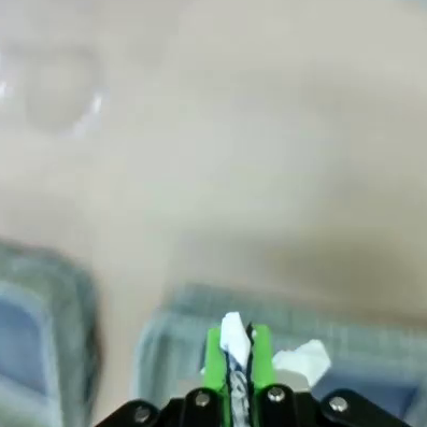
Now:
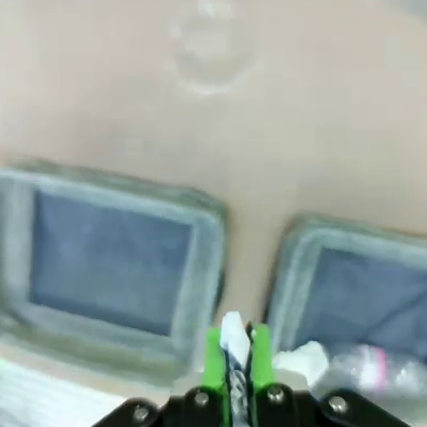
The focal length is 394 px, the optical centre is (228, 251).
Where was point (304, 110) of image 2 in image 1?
[169, 143]
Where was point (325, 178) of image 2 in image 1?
[204, 235]
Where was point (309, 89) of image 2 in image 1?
[173, 114]
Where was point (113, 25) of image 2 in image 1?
out of view
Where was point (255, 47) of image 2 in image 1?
[104, 68]
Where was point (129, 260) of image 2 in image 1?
[13, 324]
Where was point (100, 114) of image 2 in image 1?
out of view
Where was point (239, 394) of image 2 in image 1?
moved
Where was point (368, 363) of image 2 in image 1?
out of view
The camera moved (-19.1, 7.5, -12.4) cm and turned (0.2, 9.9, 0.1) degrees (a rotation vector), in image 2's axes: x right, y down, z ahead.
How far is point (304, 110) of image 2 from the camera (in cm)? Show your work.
In image 1: (169, 143)
Lens distortion: too large to triangulate
Depth by eye ≈ 42.9 cm
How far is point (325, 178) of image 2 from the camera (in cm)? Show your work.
In image 1: (204, 235)
Lens distortion: small
Corrected for the turn = (204, 235) rotated by (-0.2, -9.9, -0.1) degrees = (134, 236)
Disparity in x = 134 − 325 = -191 px
Pixels from centre = 134 − 228 = -94 px
Depth = (focal length × move right − pixels from centre × move ahead) / disparity = (394 × (-19.1) − (-94) × (-12.4)) / (-191) = (-7525.4 − 1165.6) / (-191) = -8691 / (-191) = 45.5 cm
